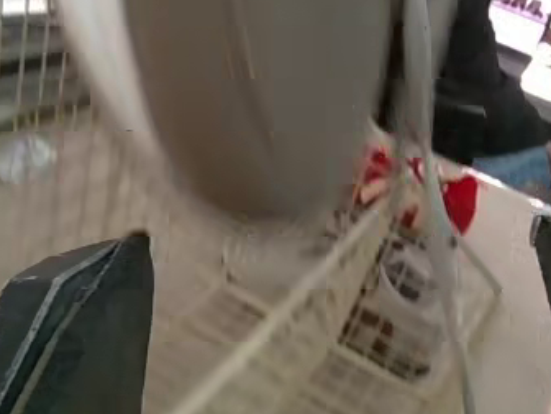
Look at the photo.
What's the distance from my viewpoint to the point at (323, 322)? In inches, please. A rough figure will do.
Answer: Approx. 15in
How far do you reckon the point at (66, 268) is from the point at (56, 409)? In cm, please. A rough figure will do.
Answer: Approx. 2cm
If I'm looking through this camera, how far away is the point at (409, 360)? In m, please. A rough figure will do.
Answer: Approx. 0.41m
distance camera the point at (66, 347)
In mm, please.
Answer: Approx. 66mm
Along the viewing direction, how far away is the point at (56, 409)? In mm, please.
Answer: Approx. 61mm
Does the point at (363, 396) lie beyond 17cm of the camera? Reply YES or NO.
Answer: YES
